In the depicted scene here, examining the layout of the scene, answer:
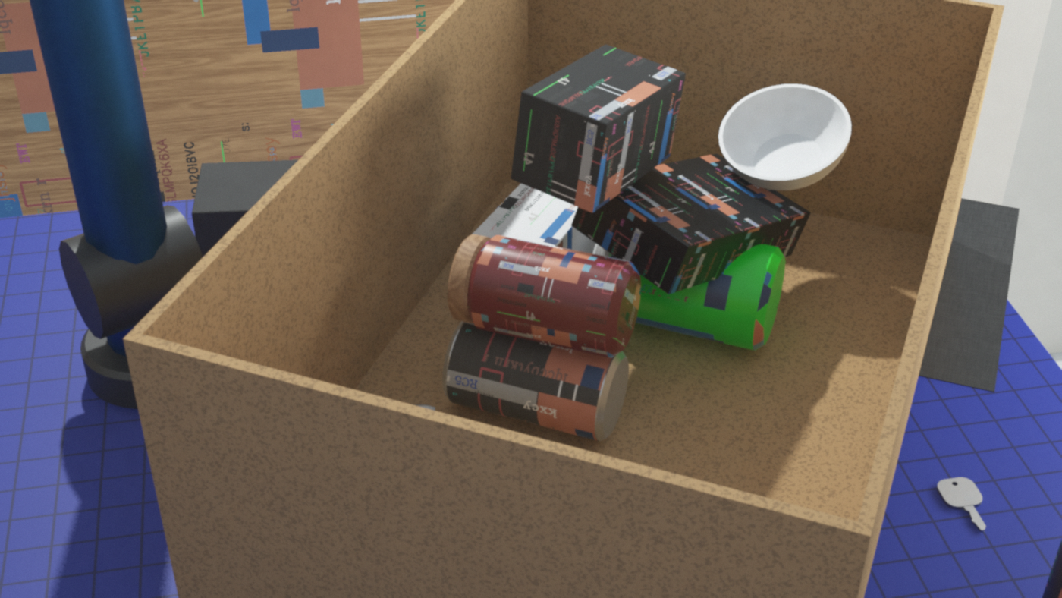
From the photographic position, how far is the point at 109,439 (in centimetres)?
101.6

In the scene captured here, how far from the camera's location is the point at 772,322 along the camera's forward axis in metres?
1.102

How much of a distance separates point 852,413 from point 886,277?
0.593 ft

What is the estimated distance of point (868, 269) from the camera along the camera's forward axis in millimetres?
1184

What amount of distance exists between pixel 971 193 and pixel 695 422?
1376 mm

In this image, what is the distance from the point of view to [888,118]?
3.852ft

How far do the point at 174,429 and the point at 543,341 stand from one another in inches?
11.24

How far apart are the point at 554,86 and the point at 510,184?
0.986 feet

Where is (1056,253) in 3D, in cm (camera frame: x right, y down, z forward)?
(83.5, -7.2, 223.8)

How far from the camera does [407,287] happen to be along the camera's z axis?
1.113 metres

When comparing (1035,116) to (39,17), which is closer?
(39,17)

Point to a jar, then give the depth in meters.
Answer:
(545,294), 0.951 meters

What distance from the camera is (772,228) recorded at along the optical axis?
3.528 ft

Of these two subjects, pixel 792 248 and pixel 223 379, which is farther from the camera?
pixel 792 248

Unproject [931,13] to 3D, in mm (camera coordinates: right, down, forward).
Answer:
(315, -225, 1110)

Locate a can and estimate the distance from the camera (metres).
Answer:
(535, 382), 0.983 metres

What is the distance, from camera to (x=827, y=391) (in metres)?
1.057

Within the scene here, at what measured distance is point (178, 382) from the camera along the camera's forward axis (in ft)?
2.491

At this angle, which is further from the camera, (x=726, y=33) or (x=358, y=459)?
(x=726, y=33)
